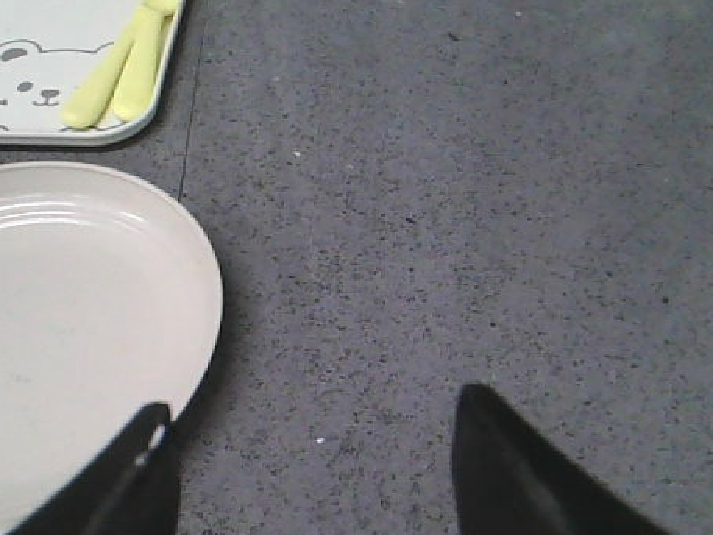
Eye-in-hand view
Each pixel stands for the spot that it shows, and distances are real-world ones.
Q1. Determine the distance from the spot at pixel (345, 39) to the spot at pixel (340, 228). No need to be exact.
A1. 0.17 meters.

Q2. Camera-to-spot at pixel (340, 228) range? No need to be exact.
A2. 0.40 meters.

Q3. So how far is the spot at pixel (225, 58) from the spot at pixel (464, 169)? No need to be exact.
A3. 0.18 meters.

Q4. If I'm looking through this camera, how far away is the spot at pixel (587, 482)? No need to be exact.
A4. 0.09 meters.

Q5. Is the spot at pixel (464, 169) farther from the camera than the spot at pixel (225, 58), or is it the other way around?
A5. The spot at pixel (225, 58).

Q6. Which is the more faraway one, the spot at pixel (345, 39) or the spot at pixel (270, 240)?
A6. The spot at pixel (345, 39).

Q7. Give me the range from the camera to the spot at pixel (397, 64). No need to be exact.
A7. 0.49 meters.

